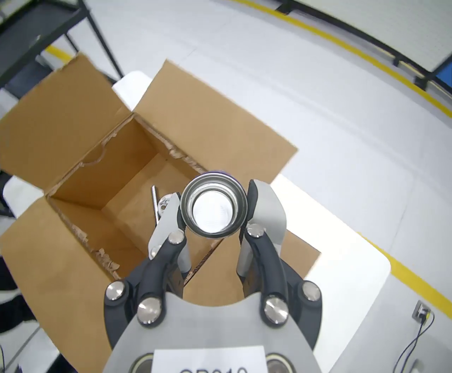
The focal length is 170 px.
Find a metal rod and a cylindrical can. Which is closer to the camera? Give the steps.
Metal rod: at (153, 188), depth ≈ 44.7 cm
Cylindrical can: at (214, 205), depth ≈ 10.0 cm
Compare the depths: 10.0 < 44.7
Closer to the camera: cylindrical can
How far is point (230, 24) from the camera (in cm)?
150.3
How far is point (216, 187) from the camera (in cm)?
10.3
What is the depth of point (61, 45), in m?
1.318
